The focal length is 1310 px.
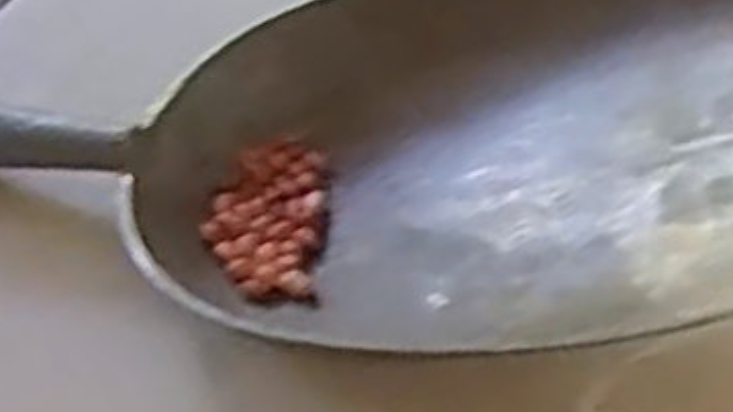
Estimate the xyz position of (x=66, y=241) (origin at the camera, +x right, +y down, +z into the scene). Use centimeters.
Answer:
(-12.2, 1.5, 52.8)

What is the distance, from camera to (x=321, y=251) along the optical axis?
1.735 ft

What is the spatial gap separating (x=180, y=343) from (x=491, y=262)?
122 millimetres

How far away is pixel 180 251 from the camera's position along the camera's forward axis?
0.523 meters

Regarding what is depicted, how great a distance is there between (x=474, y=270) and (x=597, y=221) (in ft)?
0.162

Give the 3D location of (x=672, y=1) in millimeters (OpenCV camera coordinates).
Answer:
(120, -81, 524)

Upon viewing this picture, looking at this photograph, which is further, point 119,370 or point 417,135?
point 417,135

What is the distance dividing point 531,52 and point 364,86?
71mm

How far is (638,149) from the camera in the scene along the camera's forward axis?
504 mm

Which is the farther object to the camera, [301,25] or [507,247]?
[301,25]

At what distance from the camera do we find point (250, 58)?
55.9 cm

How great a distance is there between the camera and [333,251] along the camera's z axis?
52.9 centimetres

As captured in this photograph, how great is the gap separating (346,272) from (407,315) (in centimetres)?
3.6

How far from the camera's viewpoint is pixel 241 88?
557 millimetres

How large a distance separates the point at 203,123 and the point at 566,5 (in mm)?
160

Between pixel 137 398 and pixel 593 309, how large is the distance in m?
0.172

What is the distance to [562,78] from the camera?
537mm

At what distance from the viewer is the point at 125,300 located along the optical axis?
1.677 ft

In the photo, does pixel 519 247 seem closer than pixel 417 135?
Yes

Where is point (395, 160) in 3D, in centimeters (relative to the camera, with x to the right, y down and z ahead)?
(1.2, -1.9, 55.0)

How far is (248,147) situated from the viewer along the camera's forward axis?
1.825 feet
